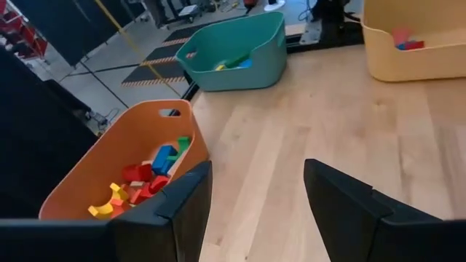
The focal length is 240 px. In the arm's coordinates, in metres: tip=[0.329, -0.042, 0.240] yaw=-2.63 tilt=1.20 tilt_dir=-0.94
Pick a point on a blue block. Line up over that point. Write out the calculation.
Blue block: at (167, 150)
Going straight down, the gripper lands: below the image
Error right in the image ≈ -0.230 m
Error up in the image ≈ 0.281 m
Image right, in the arm's axes = (cos(yaw), sin(yaw)) = (cos(-2.63), sin(-2.63)) = (-0.872, -0.490)
Image up, in the arm's axes = (-sin(yaw), cos(yaw)) = (0.490, -0.872)
Move = error right × image right + error up × image up = -0.230 × (-0.872, -0.490) + 0.281 × (0.490, -0.872) = (0.338, -0.132) m
Goal = tip + move = (0.329, -0.042) + (0.338, -0.132) = (0.667, -0.174) m
Length of the move = √(0.338² + (-0.132)²) = 0.363 m
Lined up before the move (within 0.02 m)? 0.363 ≥ 0.02, so no
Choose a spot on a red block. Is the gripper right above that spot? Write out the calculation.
Red block: at (136, 172)
Going straight down, the gripper lands: below the image
Error right in the image ≈ -0.279 m
Error up in the image ≈ 0.223 m
Image right, in the arm's axes = (cos(yaw), sin(yaw)) = (cos(-2.63), sin(-2.63)) = (-0.872, -0.490)
Image up, in the arm's axes = (-sin(yaw), cos(yaw)) = (0.490, -0.872)
Move = error right × image right + error up × image up = -0.279 × (-0.872, -0.490) + 0.223 × (0.490, -0.872) = (0.353, -0.058) m
Goal = tip + move = (0.329, -0.042) + (0.353, -0.058) = (0.682, -0.100) m
Length of the move = √(0.353² + (-0.058)²) = 0.358 m
Lined up (within 0.02 m)? 0.358 ≥ 0.02, so no
